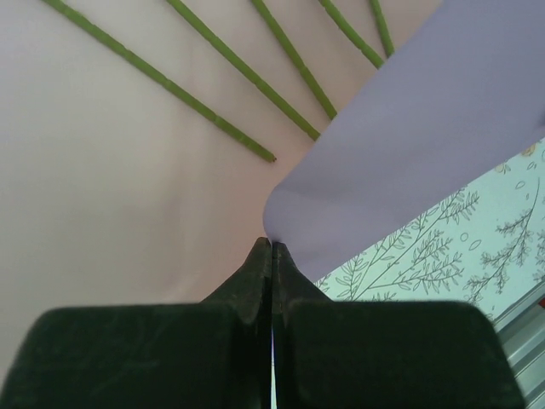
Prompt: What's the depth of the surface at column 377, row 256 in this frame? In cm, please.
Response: 21.1 centimeters

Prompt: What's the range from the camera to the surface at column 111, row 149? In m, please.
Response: 0.167 meters

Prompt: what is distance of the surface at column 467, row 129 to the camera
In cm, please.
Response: 23.0 centimeters

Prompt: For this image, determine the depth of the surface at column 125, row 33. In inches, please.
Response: 6.5 inches

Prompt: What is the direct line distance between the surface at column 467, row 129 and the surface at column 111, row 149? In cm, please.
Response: 22.8 centimeters

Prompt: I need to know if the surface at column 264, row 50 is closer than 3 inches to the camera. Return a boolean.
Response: false

